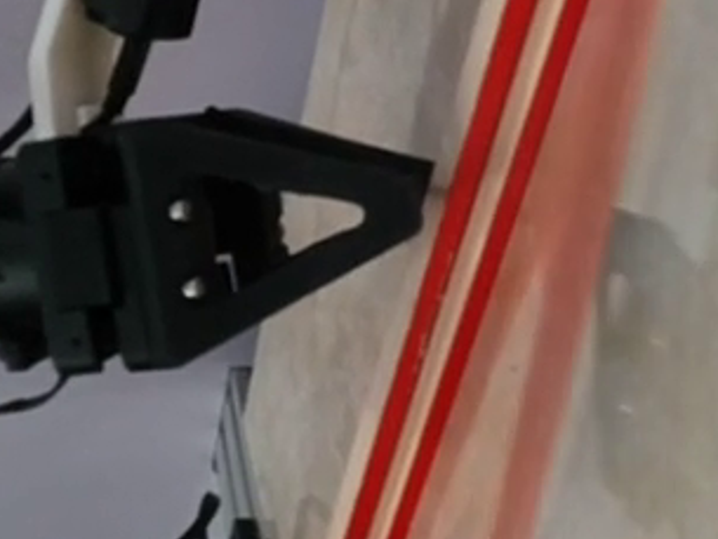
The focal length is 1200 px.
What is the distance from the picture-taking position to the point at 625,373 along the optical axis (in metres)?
0.27

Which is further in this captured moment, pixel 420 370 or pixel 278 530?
pixel 278 530

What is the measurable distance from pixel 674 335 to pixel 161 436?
1.791 feet

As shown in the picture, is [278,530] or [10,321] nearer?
[10,321]

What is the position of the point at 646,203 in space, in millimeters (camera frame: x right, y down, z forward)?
(64, -15, 263)

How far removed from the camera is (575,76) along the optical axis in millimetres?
302

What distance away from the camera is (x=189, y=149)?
30.8cm

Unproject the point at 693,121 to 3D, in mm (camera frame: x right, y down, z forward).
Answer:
(70, -31, 246)

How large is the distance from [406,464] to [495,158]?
0.11 meters

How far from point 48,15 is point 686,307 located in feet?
0.65

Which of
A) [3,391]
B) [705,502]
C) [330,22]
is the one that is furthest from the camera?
[3,391]

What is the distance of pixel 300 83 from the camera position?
25.45 inches

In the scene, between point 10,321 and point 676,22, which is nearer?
point 676,22

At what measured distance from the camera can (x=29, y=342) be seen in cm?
36.0

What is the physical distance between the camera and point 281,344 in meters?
0.61

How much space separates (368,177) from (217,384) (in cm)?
43.8

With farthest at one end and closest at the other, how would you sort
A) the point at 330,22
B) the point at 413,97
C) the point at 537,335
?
the point at 330,22
the point at 413,97
the point at 537,335

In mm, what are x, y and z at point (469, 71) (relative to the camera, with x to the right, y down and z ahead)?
(30, -54, 327)

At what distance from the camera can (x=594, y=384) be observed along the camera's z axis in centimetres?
27.9

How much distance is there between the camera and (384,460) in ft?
1.28

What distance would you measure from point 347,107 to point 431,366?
184 mm

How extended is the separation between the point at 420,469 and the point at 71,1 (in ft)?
0.59

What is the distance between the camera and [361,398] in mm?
466
